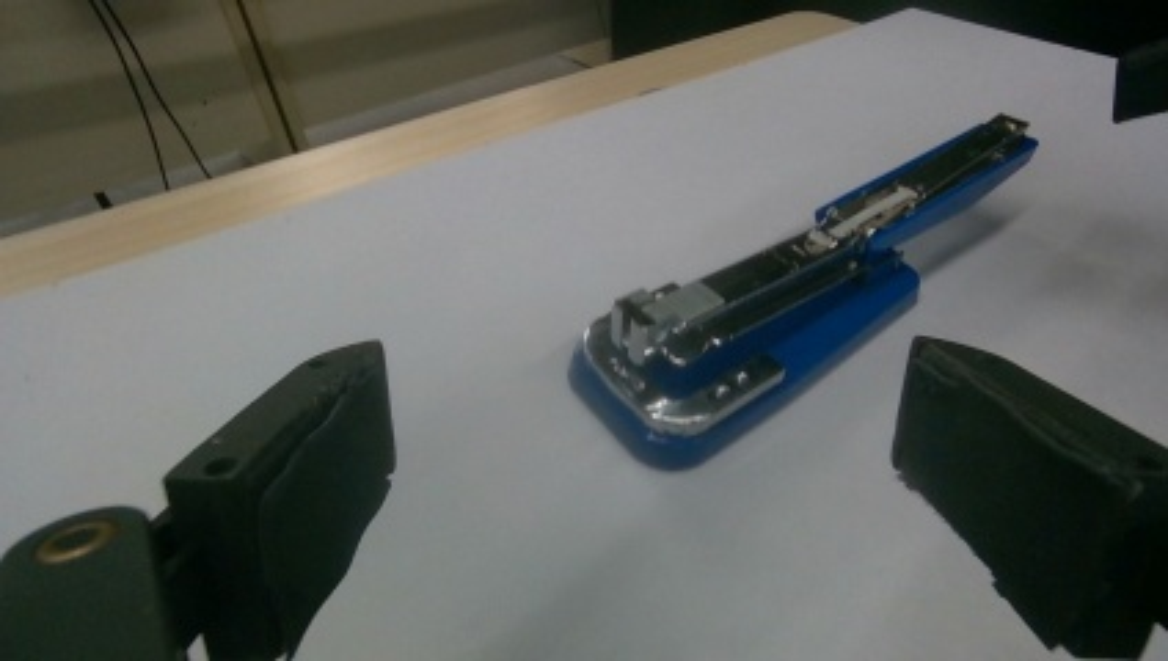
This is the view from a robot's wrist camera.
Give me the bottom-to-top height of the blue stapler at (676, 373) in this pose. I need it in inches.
1.5 inches.
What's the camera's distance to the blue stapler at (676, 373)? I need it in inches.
6.9 inches.
